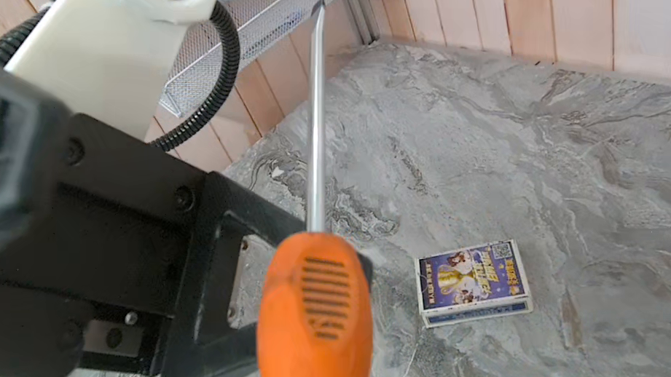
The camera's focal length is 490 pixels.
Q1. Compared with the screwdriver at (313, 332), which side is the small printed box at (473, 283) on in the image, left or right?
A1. right

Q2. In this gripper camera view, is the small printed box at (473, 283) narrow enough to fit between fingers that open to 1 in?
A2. no

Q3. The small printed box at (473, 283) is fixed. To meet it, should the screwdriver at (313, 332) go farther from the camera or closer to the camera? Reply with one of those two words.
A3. farther

